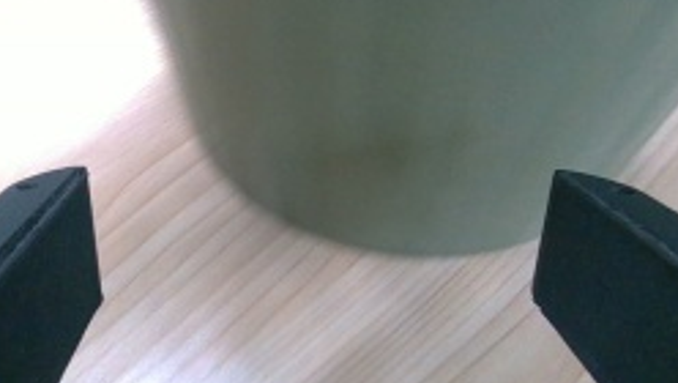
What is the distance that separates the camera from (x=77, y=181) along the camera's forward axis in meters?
0.092

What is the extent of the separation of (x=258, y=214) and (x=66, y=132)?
3.19 inches

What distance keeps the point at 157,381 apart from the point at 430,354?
0.244 ft

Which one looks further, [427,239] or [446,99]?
[427,239]

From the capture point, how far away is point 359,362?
16.0 cm

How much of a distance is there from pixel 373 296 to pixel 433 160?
1.92 inches

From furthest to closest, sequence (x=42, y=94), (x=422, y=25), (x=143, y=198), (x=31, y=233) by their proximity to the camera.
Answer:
1. (x=42, y=94)
2. (x=143, y=198)
3. (x=422, y=25)
4. (x=31, y=233)

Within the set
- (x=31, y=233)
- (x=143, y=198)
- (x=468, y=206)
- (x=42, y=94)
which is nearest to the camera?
(x=31, y=233)

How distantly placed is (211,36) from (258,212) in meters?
0.068

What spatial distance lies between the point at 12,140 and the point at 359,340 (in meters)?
0.144

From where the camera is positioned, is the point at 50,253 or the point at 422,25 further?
the point at 422,25

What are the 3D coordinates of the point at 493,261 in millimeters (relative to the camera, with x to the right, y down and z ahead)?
(46, 21, 181)

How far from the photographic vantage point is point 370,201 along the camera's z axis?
0.162m

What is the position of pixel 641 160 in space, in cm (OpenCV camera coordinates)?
(10.0, -1.0, 20.8)

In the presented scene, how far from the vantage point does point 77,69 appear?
0.231 metres

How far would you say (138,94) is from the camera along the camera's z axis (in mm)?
223

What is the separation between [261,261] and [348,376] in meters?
0.044

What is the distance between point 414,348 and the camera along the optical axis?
163 millimetres

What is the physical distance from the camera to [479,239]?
176mm

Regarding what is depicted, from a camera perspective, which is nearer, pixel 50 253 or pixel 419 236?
pixel 50 253

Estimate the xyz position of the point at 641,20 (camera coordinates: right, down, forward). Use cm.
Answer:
(5.5, -3.1, 11.7)

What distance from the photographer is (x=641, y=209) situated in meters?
0.092

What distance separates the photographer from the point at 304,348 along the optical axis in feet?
0.530
